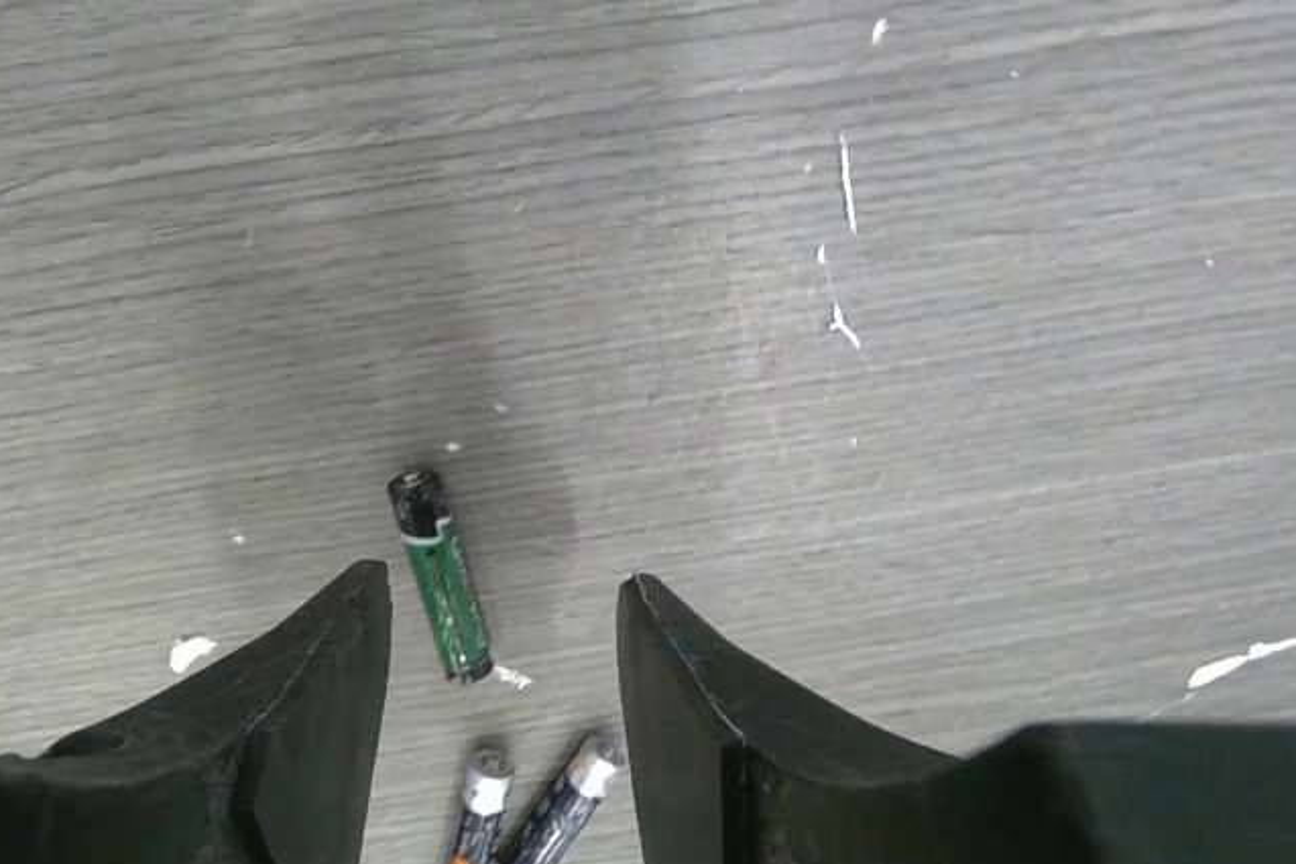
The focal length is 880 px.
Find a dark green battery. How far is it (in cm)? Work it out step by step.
Position in the image: (442, 576)
Edge pixels: (410, 470), (473, 682)
Size in the image = √((473 − 410)² + (682 − 470)²) = 221 px
Real size ≈ 4.4 cm
Distance = focal length × real size ÷ size in the image = 880 × 4.4 ÷ 221 = 17.5 cm
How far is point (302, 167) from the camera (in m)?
0.149
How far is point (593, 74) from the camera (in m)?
0.148
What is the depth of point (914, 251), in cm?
16.3
